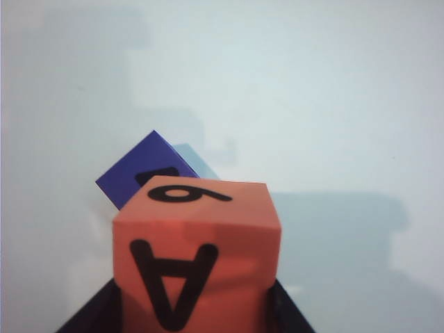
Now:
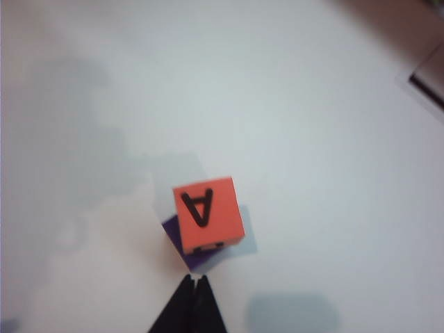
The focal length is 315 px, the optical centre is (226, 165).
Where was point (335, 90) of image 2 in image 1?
out of view
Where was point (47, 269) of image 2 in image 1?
out of view
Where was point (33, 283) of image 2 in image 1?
out of view
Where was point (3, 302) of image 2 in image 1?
out of view
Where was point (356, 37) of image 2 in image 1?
out of view
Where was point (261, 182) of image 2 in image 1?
[251, 96]
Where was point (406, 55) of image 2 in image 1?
out of view
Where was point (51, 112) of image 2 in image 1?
out of view
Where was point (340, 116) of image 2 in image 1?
out of view
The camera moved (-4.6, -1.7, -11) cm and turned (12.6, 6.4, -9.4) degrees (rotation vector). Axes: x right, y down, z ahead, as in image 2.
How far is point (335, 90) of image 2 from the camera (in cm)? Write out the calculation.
Match in image 1: out of view, so can't triangulate
Depth ≈ 42.2 cm
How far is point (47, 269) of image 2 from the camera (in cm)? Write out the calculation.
Match in image 1: out of view, so can't triangulate
Depth ≈ 32.0 cm
